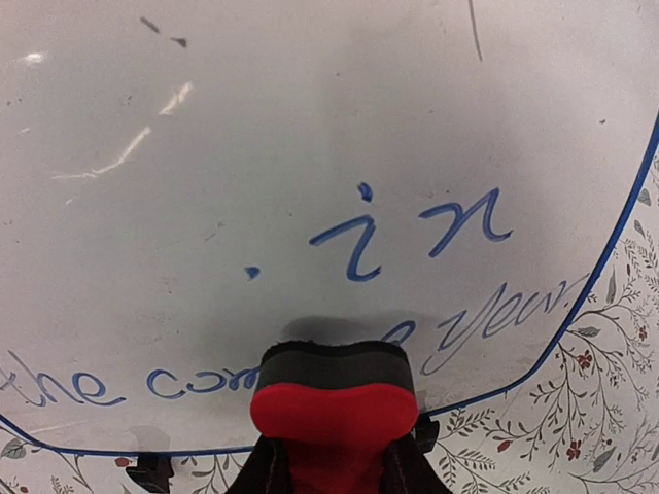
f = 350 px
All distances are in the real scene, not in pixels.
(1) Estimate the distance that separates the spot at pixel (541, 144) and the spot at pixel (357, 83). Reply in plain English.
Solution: In the real scene, the spot at pixel (541, 144) and the spot at pixel (357, 83) are separated by 51 millimetres, point to point.
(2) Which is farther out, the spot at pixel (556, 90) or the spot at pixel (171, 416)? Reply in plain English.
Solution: Between the spot at pixel (556, 90) and the spot at pixel (171, 416), the object deeper in the scene is the spot at pixel (171, 416).
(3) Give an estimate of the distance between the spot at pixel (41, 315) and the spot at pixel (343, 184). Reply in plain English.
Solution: Measured point to point, the spot at pixel (41, 315) and the spot at pixel (343, 184) are 95 millimetres apart.
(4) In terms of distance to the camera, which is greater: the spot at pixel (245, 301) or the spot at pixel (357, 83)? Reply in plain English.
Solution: Seen from the camera, of the spot at pixel (245, 301) and the spot at pixel (357, 83) the further one is the spot at pixel (245, 301).
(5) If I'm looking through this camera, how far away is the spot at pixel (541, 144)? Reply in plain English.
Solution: From where the picture was taken, the spot at pixel (541, 144) is about 76 millimetres away.
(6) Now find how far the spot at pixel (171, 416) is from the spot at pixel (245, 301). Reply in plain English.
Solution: A string stretched from the spot at pixel (245, 301) to the spot at pixel (171, 416) would measure 77 millimetres.
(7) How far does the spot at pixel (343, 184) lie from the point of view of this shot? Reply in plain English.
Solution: The spot at pixel (343, 184) appears at a camera distance of 74 millimetres.
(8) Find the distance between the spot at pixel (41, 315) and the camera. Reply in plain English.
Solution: The image puts the spot at pixel (41, 315) at a depth of 78 millimetres.
